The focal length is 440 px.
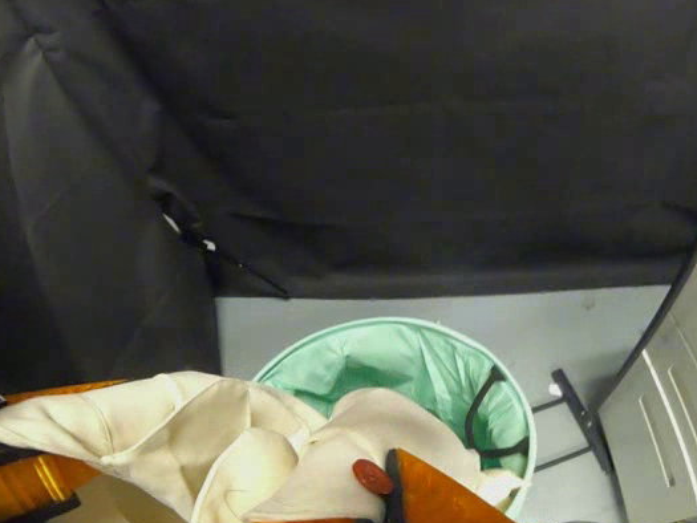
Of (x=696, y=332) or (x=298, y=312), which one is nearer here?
(x=696, y=332)

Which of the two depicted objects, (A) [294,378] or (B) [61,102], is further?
(B) [61,102]

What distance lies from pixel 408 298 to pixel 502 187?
38.4cm

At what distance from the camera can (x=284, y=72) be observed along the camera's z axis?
2.492ft

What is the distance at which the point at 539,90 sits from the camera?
0.722 meters

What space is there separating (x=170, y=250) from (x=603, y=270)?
1.107 meters

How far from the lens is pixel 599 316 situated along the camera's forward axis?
923 millimetres

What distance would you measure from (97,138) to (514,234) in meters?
1.007

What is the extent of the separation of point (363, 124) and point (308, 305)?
52.8 centimetres

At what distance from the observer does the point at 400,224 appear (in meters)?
0.964

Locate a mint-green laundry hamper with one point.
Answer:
(434,373)

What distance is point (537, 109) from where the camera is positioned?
746 millimetres

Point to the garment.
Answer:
(182, 440)

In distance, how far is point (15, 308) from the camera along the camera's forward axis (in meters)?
0.700

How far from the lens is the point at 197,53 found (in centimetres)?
74.2

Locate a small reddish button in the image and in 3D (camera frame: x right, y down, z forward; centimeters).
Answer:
(368, 475), at (0.6, 7.9, 12.3)

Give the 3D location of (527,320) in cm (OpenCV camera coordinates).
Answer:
(43.3, 16.3, 95.5)

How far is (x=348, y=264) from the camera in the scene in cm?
106.3

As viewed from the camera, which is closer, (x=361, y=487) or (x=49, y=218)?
(x=361, y=487)

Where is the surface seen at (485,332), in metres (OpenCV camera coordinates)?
(0.323, 0.192, 0.957)
